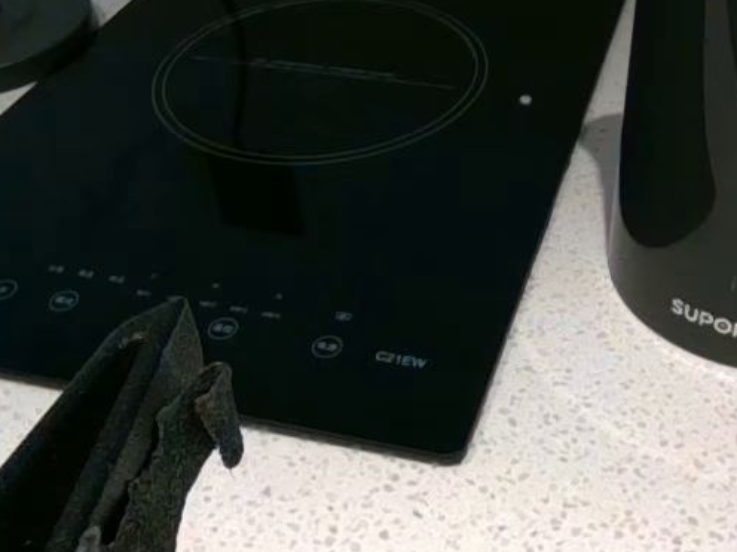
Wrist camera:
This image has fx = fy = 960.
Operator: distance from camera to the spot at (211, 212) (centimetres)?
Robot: The camera is 47.5 centimetres from the spot at (211, 212).
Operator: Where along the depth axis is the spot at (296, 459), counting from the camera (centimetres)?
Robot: The camera is 36.0 centimetres from the spot at (296, 459).
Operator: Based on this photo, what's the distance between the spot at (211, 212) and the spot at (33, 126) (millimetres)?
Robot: approx 136 millimetres
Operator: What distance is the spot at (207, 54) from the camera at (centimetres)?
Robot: Estimated at 59.6 centimetres.
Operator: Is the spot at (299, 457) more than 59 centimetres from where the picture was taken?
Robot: Nope.
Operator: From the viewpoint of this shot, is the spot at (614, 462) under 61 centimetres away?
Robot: Yep.
